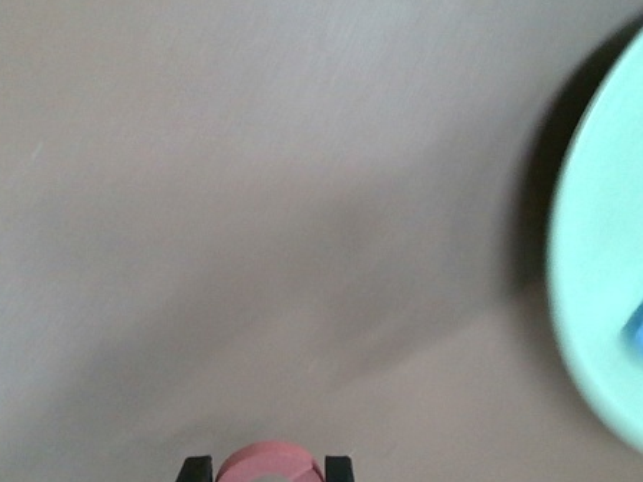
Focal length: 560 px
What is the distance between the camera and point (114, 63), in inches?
I'd say 7.8 inches.
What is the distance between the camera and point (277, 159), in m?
That's 0.209 meters.
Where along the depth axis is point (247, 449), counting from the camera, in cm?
I'd say 15.1 centimeters.
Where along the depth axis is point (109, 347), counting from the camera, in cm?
21.5 centimeters or so.
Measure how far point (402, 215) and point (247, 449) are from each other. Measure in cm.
About 10.8 centimeters apart.
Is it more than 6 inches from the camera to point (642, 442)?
Yes
